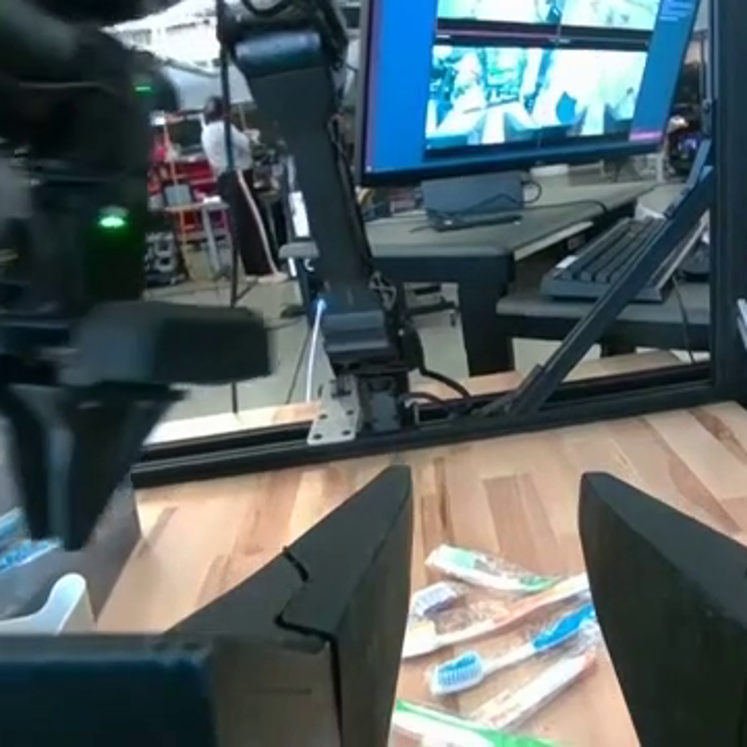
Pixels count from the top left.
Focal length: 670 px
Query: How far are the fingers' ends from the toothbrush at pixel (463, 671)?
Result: About 32 cm straight-line.
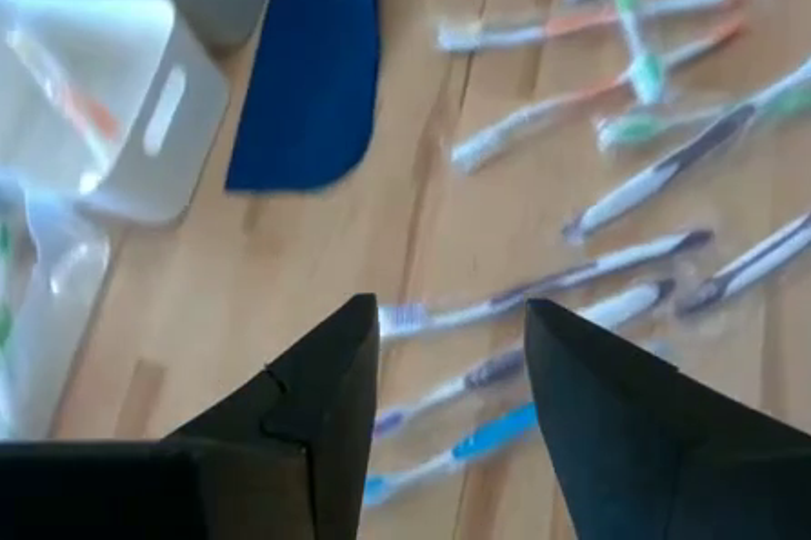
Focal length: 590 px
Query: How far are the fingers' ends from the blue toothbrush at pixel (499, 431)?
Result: About 22 cm straight-line.
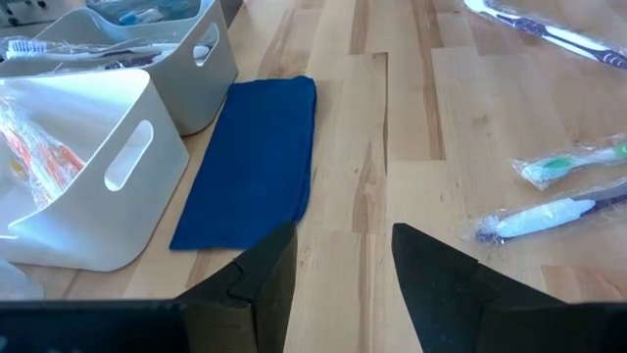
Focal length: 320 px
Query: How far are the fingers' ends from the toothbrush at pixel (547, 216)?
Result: About 15 cm straight-line.
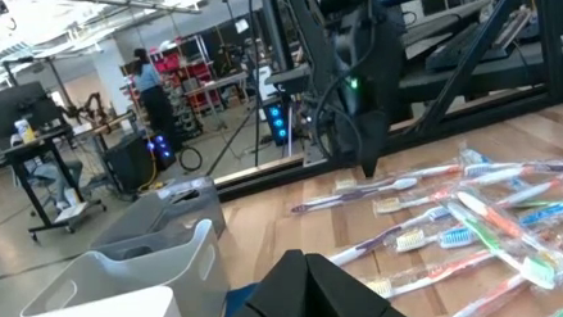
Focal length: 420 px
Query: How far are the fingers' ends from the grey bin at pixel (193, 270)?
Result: About 32 cm straight-line.
